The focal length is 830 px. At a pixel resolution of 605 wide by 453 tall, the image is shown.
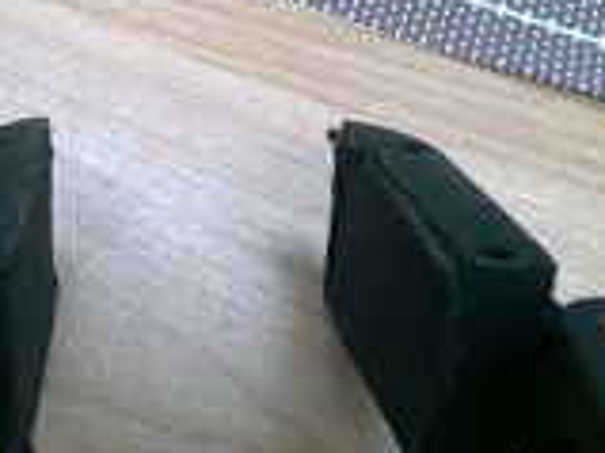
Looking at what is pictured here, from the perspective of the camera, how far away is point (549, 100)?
0.450ft

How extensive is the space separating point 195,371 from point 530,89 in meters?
0.070

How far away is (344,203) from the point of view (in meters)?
0.095

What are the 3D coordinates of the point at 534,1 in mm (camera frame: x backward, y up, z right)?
(-145, 37, 38)

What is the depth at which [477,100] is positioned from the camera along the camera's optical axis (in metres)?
0.135

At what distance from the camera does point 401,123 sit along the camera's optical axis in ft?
0.428

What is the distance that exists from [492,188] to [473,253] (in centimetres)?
5.7

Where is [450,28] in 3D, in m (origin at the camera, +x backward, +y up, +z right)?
(-0.140, 0.032, 0.023)

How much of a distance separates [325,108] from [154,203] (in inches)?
1.22

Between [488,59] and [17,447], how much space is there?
0.097 meters

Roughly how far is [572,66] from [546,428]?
8.2 cm

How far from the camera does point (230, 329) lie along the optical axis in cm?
11.1

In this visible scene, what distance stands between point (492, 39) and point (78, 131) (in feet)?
0.224

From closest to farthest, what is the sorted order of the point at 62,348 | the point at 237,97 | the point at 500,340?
the point at 500,340
the point at 62,348
the point at 237,97

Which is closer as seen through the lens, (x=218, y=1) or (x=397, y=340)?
(x=397, y=340)

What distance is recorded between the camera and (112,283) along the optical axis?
4.34 inches

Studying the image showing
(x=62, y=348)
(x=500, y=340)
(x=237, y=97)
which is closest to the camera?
(x=500, y=340)

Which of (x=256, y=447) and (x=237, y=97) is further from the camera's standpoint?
(x=237, y=97)

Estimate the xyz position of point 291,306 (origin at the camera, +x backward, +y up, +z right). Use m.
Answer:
(-0.114, -0.011, -0.002)

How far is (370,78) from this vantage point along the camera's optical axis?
13.3 cm

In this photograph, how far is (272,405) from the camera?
10.8 cm

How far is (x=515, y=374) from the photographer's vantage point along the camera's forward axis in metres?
0.077

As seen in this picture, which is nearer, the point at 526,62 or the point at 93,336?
the point at 93,336
